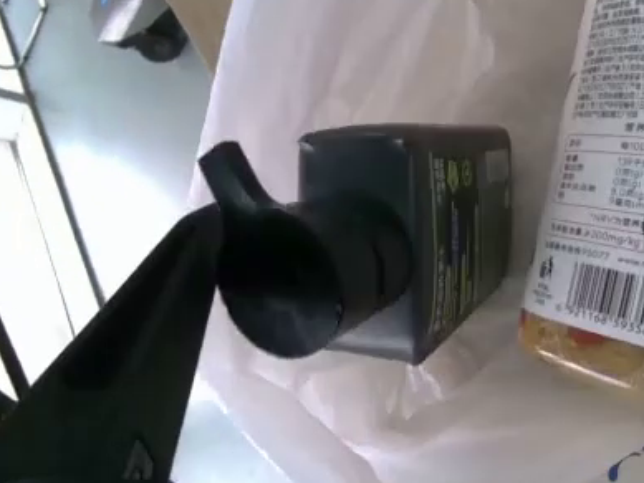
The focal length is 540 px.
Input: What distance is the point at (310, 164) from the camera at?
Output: 5.4 in
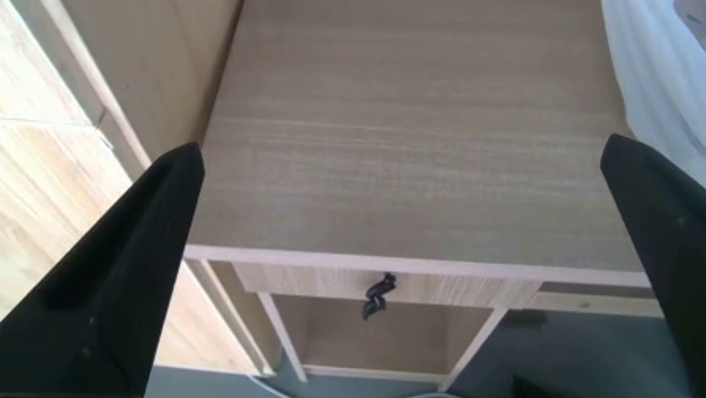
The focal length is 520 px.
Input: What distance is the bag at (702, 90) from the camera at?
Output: 15.0 in
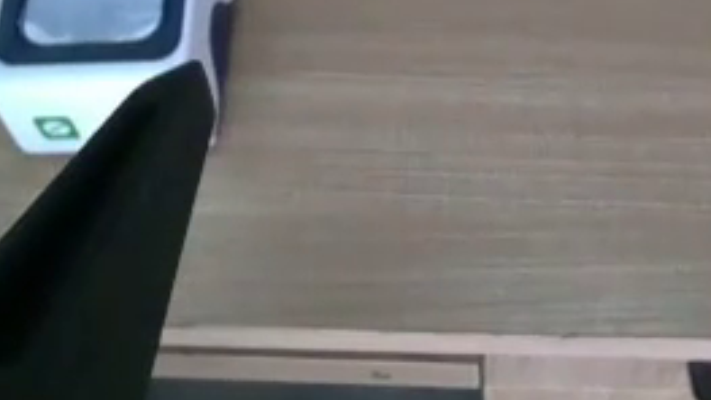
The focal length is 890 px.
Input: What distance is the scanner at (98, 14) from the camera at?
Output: 16.4 in
